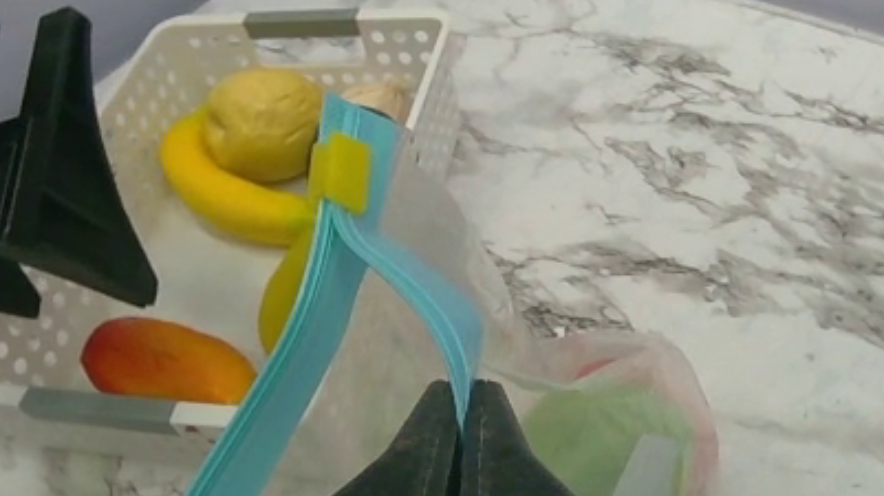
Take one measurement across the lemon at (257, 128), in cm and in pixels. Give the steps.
Actual size: about 7.0 cm
Edges: (247, 180), (269, 70)
Size in the image = sqrt((269 - 247)^2 + (180 - 70)^2) = 112 px
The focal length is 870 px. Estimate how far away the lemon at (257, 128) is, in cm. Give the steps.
Distance from the camera = focal length * actual size / size in the image = 870 * 7.0 / 112 = 54.4 cm
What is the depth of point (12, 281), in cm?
41.0
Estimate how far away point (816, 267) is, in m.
0.473
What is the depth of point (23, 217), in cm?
31.6
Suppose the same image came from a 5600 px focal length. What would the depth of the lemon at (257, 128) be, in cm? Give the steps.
Distance from the camera = focal length * actual size / size in the image = 5600 * 7.0 / 112 = 350.0 cm
